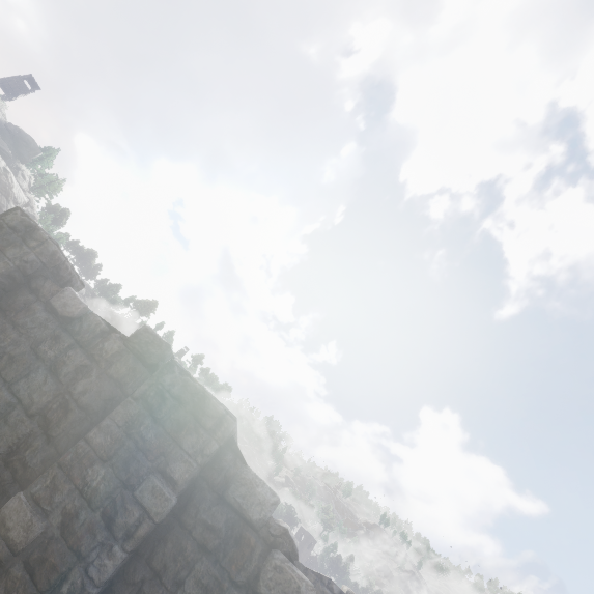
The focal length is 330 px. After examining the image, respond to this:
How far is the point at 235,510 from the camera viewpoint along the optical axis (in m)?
4.10

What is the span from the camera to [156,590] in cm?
363

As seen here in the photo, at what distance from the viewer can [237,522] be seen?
4053 mm

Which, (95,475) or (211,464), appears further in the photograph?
(211,464)

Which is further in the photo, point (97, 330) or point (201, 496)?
point (97, 330)

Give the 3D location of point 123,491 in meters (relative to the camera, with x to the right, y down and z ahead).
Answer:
(-1.94, 2.17, 3.73)

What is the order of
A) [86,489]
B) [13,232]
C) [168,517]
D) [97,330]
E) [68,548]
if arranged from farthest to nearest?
[13,232]
[97,330]
[168,517]
[86,489]
[68,548]

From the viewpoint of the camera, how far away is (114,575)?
360 centimetres

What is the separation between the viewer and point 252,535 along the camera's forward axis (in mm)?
4007

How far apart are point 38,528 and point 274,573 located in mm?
2537

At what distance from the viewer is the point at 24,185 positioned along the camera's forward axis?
6303 centimetres

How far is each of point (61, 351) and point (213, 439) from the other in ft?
8.93

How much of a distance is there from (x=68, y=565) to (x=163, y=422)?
1502mm

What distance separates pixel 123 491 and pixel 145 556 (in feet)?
2.50

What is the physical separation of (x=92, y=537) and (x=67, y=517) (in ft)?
1.14

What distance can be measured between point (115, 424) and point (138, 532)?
1200 millimetres

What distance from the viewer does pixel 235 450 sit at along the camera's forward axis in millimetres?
4481

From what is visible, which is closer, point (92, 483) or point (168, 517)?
point (92, 483)

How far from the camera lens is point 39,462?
13.5 ft

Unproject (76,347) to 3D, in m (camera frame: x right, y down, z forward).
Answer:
(-3.32, 0.76, 4.95)

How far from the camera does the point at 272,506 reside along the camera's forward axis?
4.16 metres

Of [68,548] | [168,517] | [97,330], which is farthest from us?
[97,330]

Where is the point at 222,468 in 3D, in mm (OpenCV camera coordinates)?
(-978, 2211, 4346)
